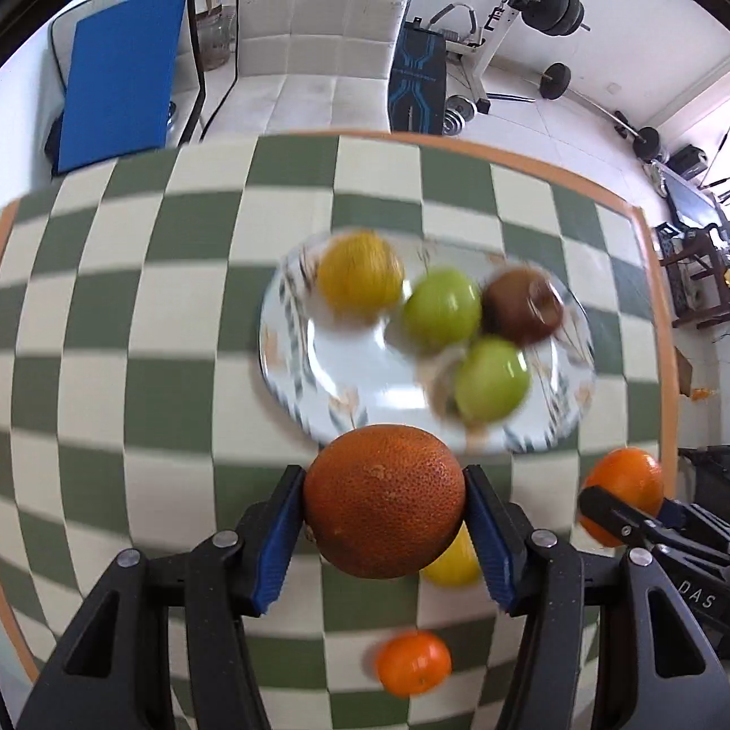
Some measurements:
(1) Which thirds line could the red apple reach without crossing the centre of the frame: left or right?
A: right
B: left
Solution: A: right
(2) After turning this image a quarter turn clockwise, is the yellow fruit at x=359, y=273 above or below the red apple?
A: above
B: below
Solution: A: above
